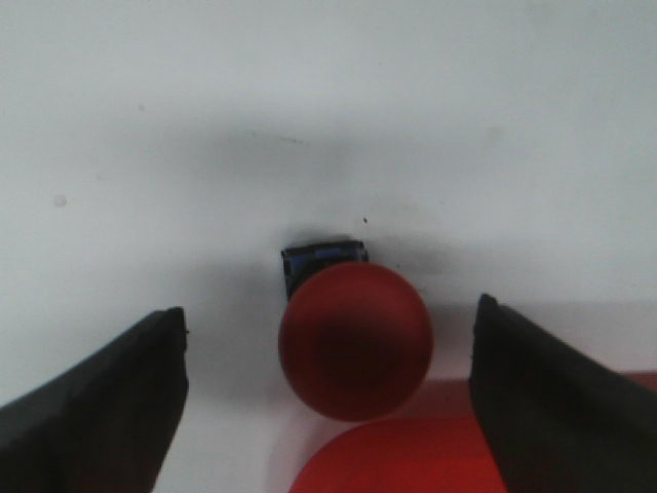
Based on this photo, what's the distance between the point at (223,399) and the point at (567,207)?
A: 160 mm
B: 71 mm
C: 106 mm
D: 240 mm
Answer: A
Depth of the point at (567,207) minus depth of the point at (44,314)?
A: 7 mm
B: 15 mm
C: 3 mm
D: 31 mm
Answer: D
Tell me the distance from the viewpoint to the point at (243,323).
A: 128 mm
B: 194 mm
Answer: B
